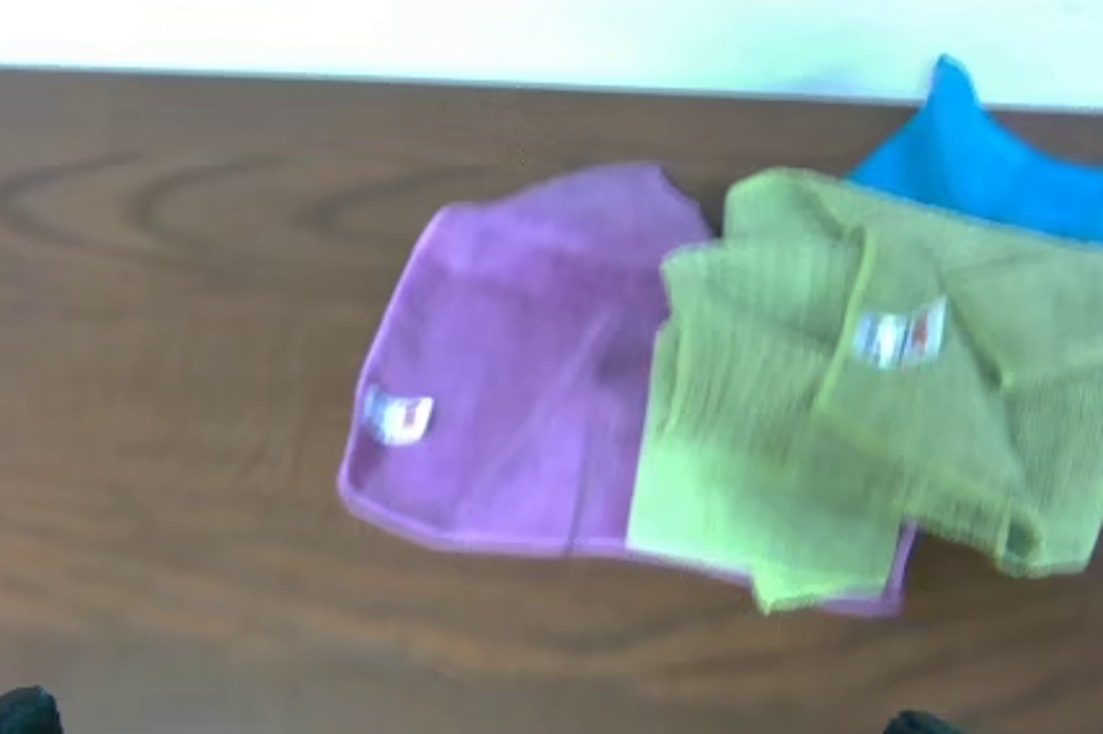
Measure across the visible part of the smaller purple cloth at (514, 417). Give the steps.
Physical size ≈ 19.3 cm
Edge pixels: (493, 552), (553, 179)
Size in the image = sqrt((553 - 493)^2 + (552 - 179)^2) = 378 px
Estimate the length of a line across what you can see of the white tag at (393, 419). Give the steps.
Physical size ≈ 3.2 cm
Edge pixels: (363, 413), (427, 426)
Size in the image = sqrt((427 - 363)^2 + (426 - 413)^2) = 65 px
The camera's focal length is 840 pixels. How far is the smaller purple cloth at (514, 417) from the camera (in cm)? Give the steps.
Depth = focal length * physical size / size in the image = 840 * 19.3 / 378 = 42.9 cm
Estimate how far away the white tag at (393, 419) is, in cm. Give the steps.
Depth = focal length * physical size / size in the image = 840 * 3.2 / 65 = 41.4 cm
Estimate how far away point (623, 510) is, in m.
0.38
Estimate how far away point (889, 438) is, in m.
0.33
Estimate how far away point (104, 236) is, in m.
0.48
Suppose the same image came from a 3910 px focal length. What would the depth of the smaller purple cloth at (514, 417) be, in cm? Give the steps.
Depth = focal length * physical size / size in the image = 3910 * 19.3 / 378 = 199.6 cm
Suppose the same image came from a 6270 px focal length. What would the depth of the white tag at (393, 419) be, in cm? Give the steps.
Depth = focal length * physical size / size in the image = 6270 * 3.2 / 65 = 308.7 cm
